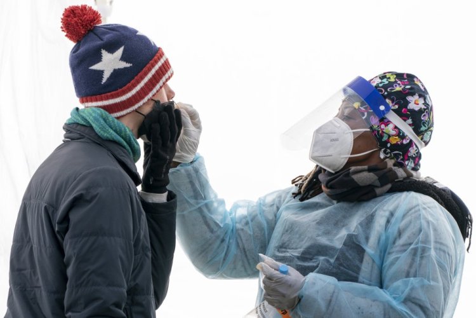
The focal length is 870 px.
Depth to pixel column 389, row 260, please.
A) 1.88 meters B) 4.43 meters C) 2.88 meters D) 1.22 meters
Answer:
A
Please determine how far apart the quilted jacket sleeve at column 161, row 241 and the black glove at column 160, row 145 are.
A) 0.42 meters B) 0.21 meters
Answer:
B
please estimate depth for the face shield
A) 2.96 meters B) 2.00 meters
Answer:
B
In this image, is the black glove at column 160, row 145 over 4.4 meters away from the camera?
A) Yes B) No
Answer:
B
